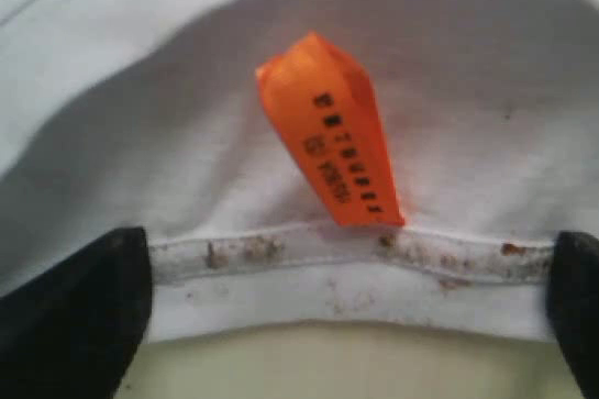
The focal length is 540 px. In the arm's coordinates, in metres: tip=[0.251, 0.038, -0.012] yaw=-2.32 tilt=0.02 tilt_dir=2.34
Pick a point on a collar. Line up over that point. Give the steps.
Collar: at (352, 255)
Spot straight below the gripper: (357, 270)
Offset right in the image ≈ -0.001 m
Offset up in the image ≈ 0.004 m
Image right, in the arm's axes = (cos(yaw), sin(yaw)) = (cos(-2.32), sin(-2.32)) = (-0.681, -0.732)
Image up, in the arm's axes = (-sin(yaw), cos(yaw)) = (0.732, -0.681)
Move = offset right * image right + offset up * image up = -0.001 * (-0.681, -0.732) + 0.004 * (0.732, -0.681) = (0.004, -0.002) m
Target = tip + move = (0.251, 0.038) + (0.004, -0.002) = (0.255, 0.036) m
Length of the move = sqrt(0.004^2 + (-0.002)^2) = 0.004 m
Lined up before the move (within 0.02 m)? 0.004 < 0.02, so yes
